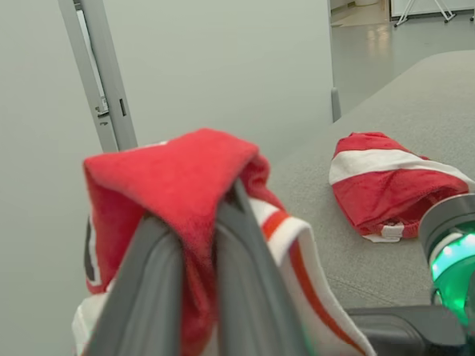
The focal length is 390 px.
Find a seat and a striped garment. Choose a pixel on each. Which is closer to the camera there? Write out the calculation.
Seat: at (474, 98), depth ≈ 73.7 cm
Striped garment: at (386, 182), depth ≈ 43.2 cm
Compare the depths: 43.2 < 73.7
Answer: striped garment
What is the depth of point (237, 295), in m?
0.065
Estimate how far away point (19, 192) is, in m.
0.627
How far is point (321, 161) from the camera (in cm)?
64.2
